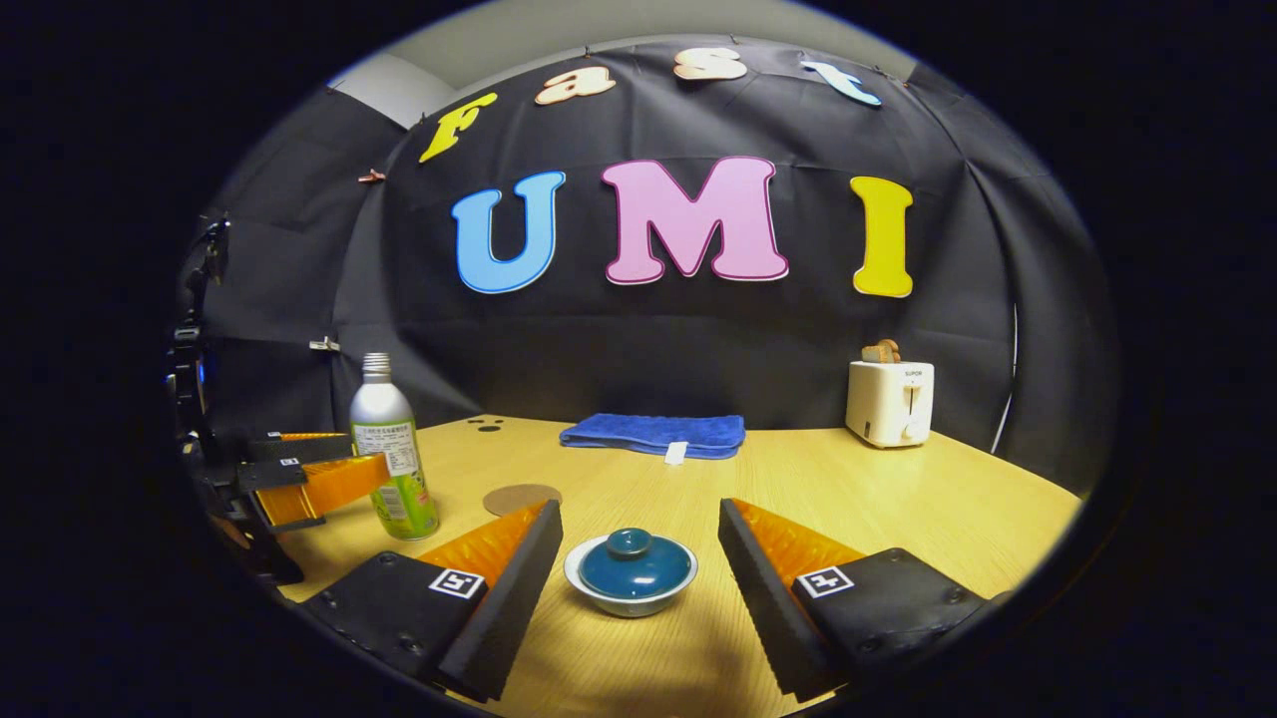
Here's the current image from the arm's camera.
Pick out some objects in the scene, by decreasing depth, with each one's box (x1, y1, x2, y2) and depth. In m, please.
1. blue letter U: [452, 171, 566, 293], 0.690 m
2. blue towel: [561, 413, 745, 459], 0.587 m
3. pink letter M: [602, 157, 788, 285], 0.567 m
4. yellow letter I: [850, 177, 913, 298], 0.528 m
5. white toaster: [845, 361, 934, 448], 0.445 m
6. brown round coaster: [483, 484, 562, 516], 0.341 m
7. green bottle: [350, 353, 439, 540], 0.192 m
8. blue lidded bowl: [565, 528, 697, 617], 0.142 m

